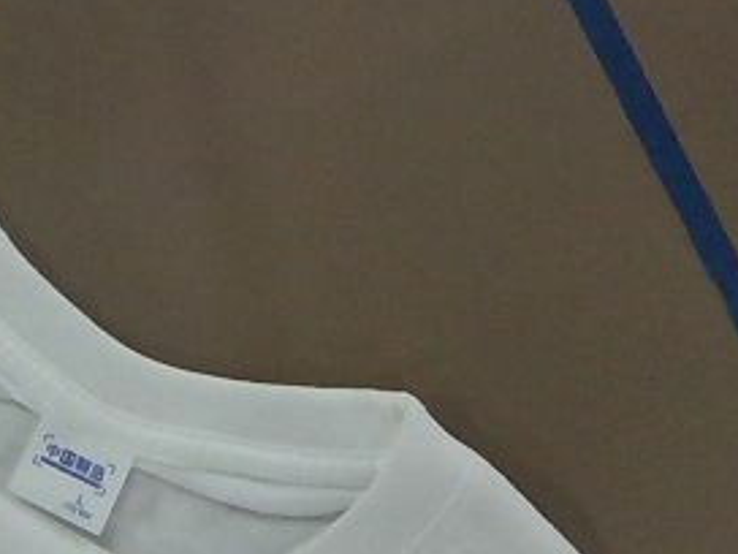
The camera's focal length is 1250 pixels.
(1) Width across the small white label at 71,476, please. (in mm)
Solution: Around 29 mm, I'd say.
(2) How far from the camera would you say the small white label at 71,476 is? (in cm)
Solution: Approximately 36.5 cm.
